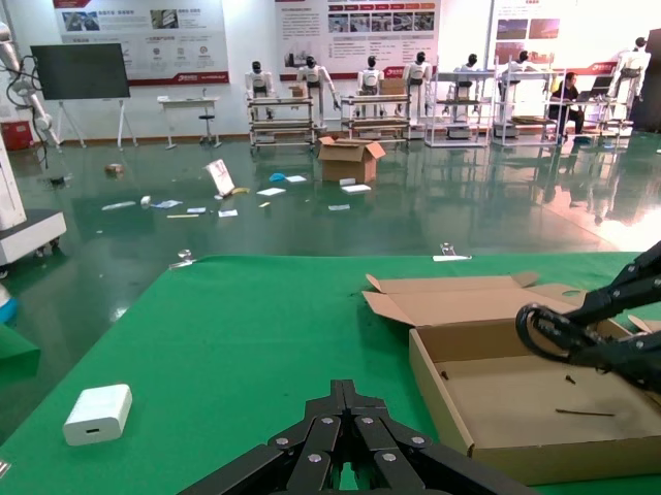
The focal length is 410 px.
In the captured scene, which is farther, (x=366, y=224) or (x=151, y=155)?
(x=151, y=155)

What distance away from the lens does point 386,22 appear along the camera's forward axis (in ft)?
17.124

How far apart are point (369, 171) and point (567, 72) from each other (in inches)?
123.65

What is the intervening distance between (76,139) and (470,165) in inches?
201.62

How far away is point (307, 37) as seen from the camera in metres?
5.231

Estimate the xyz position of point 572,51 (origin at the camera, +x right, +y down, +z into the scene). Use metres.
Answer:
(3.129, -2.488, 5.117)

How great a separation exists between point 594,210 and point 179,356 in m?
3.361

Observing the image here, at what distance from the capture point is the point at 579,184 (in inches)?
143.54

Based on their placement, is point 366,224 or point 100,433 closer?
point 100,433

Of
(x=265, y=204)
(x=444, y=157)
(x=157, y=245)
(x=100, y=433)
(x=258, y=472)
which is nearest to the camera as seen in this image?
(x=258, y=472)

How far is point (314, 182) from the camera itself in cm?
393.7

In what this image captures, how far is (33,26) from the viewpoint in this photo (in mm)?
4997

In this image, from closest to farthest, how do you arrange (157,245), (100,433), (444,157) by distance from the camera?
1. (100,433)
2. (157,245)
3. (444,157)

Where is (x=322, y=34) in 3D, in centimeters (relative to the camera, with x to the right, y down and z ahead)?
(-6.4, -274.2, 523.0)

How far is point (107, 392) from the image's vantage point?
1.441ft

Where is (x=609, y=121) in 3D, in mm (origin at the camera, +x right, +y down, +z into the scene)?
(3534, -1560, 5017)

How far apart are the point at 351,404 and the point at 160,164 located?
5.034 m

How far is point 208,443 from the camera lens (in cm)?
40.9

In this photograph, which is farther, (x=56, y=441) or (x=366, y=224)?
(x=366, y=224)

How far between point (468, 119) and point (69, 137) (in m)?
5.313

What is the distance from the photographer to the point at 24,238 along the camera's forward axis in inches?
87.39

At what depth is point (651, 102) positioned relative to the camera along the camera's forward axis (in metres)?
5.139

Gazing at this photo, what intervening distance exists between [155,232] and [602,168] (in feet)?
13.955
